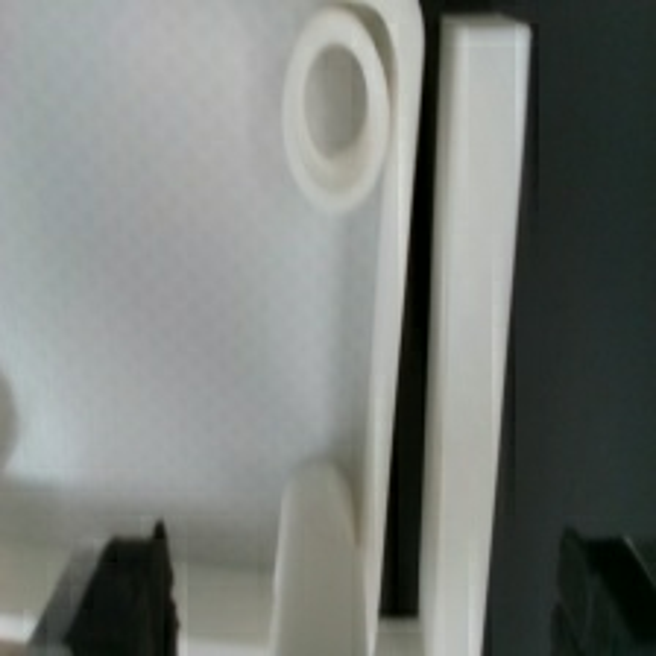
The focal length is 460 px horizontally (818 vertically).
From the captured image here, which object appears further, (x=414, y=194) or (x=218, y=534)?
(x=218, y=534)

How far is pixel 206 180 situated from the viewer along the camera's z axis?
174mm

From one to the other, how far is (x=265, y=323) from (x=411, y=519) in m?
0.08

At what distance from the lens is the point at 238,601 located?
207 millimetres

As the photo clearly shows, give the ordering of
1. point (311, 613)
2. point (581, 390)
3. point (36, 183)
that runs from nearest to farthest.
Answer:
point (311, 613) → point (36, 183) → point (581, 390)

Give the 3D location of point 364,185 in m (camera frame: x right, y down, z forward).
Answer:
(0.010, -0.024, 0.141)

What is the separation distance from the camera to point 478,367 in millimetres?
165

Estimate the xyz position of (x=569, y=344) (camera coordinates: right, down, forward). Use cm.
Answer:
(9.7, 0.5, 19.0)

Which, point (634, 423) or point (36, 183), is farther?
point (634, 423)

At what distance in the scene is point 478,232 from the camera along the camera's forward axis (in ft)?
0.49

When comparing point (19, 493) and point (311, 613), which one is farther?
point (19, 493)

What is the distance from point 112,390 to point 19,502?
0.06 m

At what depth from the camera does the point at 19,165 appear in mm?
172

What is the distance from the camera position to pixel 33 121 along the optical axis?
0.17m

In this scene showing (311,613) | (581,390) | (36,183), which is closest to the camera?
(311,613)

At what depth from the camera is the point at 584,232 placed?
18.0cm

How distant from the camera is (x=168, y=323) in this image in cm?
18.7

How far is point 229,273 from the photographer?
18.2 cm

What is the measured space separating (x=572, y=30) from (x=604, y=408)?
0.09 m

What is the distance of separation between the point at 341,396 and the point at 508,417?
0.07 m

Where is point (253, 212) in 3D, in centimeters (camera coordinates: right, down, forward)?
(-3.0, -2.4, 17.6)

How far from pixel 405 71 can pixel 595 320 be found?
10.9 cm

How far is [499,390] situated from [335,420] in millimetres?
67
